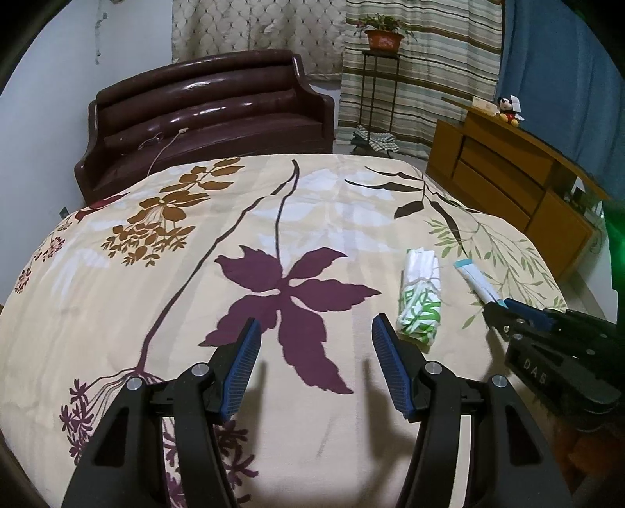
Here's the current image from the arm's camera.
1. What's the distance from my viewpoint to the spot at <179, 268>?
18.7 cm
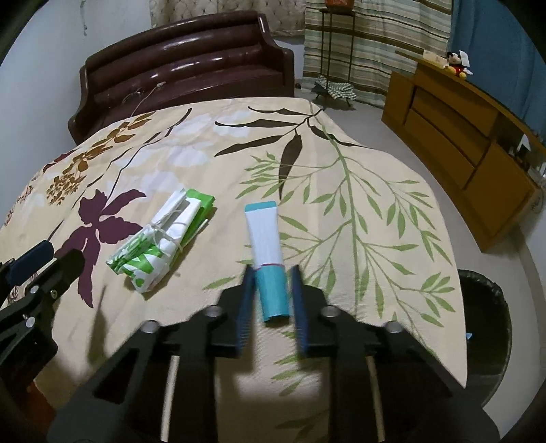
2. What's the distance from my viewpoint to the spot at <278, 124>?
27.2 cm
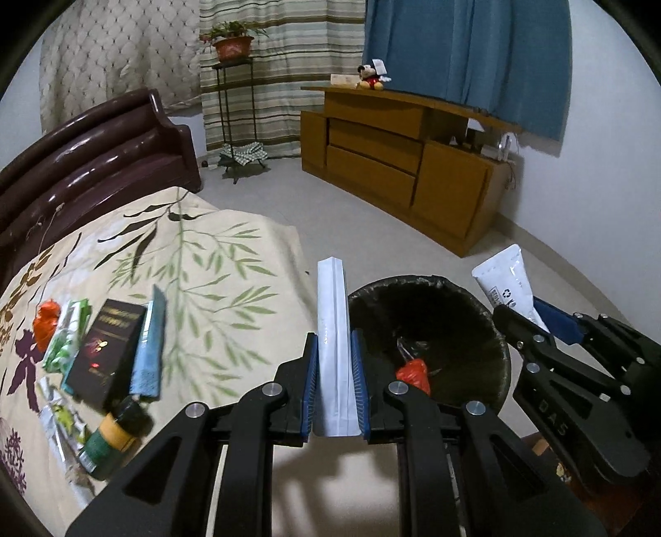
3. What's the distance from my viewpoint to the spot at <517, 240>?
129.4 cm
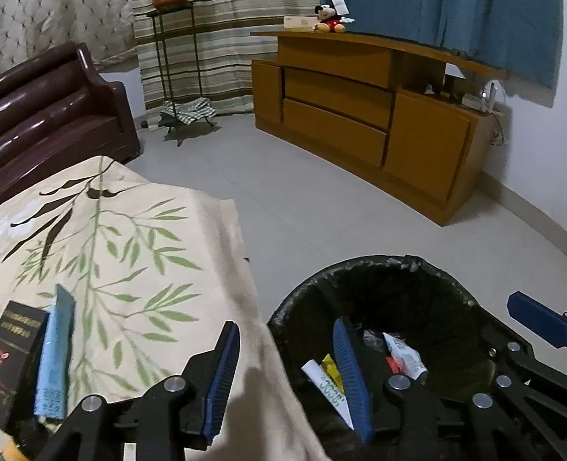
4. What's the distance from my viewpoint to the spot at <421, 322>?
32.3 cm
